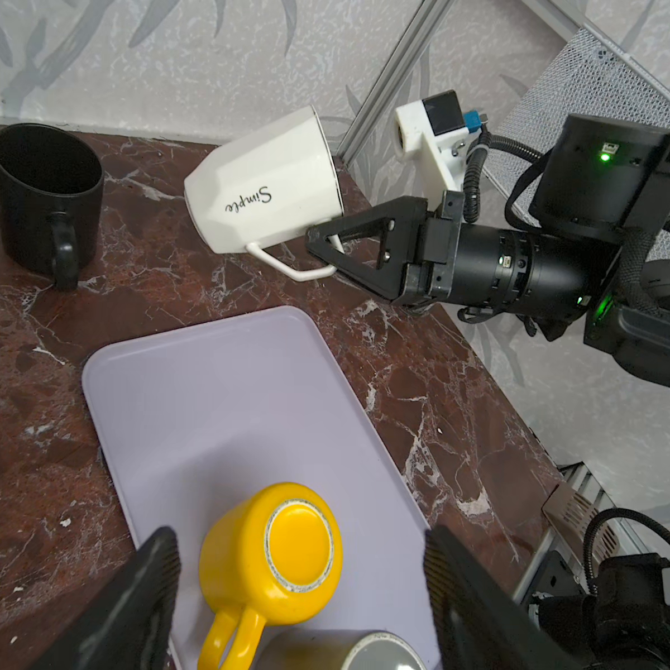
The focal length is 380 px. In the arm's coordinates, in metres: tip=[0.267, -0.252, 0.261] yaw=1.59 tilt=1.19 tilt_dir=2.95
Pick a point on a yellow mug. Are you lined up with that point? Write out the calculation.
Yellow mug: at (272, 548)
Where the gripper would land if it went straight down: (132, 620)
Error right in the picture: about 0.062 m
Error up in the picture: about 0.032 m
Picture right, in the arm's axes = (cos(yaw), sin(yaw)) = (cos(1.59), sin(1.59)) = (-0.019, 1.000)
Picture up, in the arm's axes = (-sin(yaw), cos(yaw)) = (-1.000, -0.019)
Move = error right * picture right + error up * picture up = 0.062 * (-0.019, 1.000) + 0.032 * (-1.000, -0.019) = (-0.033, 0.061) m
New position = tip + move = (0.267, -0.252) + (-0.033, 0.061) = (0.234, -0.191) m
Length of the move = sqrt((-0.033)^2 + 0.061^2) = 0.069 m
Lined up (within 0.02 m)? 0.069 >= 0.02, so no
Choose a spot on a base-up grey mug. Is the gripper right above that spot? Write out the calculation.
Base-up grey mug: at (302, 650)
Where the gripper would land if it went straight down: (132, 620)
Error right in the picture: about 0.105 m
Error up in the picture: about -0.016 m
Picture right, in the arm's axes = (cos(yaw), sin(yaw)) = (cos(1.59), sin(1.59)) = (-0.019, 1.000)
Picture up, in the arm's axes = (-sin(yaw), cos(yaw)) = (-1.000, -0.019)
Move = error right * picture right + error up * picture up = 0.105 * (-0.019, 1.000) + (-0.016) * (-1.000, -0.019) = (0.014, 0.105) m
New position = tip + move = (0.267, -0.252) + (0.014, 0.105) = (0.281, -0.147) m
Length of the move = sqrt(0.014^2 + 0.105^2) = 0.106 m
Lined up (within 0.02 m)? 0.106 >= 0.02, so no
